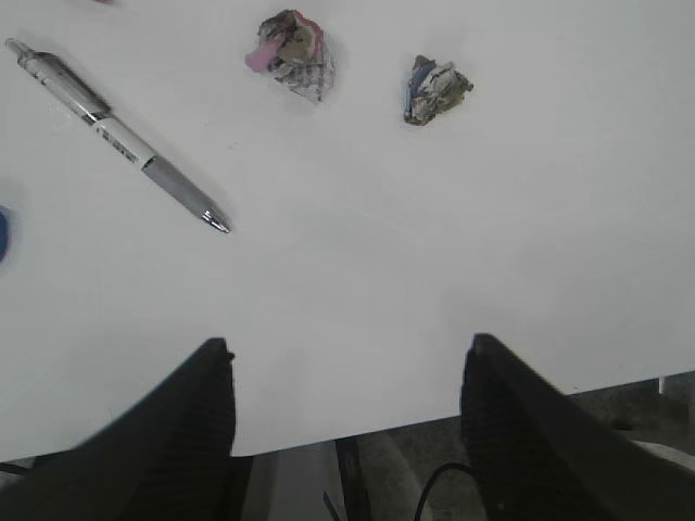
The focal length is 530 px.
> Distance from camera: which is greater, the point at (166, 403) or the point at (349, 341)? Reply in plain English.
The point at (349, 341) is more distant.
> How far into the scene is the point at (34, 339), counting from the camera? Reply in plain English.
30.6 cm, roughly.
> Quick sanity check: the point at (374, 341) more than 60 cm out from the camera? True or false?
false
